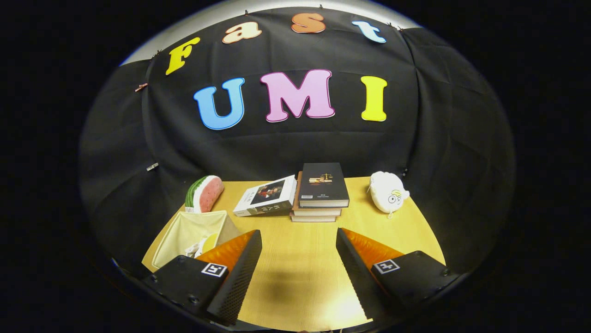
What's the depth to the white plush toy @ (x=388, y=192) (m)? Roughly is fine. 0.48 m
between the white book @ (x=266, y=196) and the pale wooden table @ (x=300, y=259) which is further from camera the white book
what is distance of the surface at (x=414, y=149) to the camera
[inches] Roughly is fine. 31 in
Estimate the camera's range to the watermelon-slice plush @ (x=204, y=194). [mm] 594 mm
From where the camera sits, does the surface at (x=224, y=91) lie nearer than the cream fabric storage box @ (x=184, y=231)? nope
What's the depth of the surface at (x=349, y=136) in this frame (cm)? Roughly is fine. 78 cm
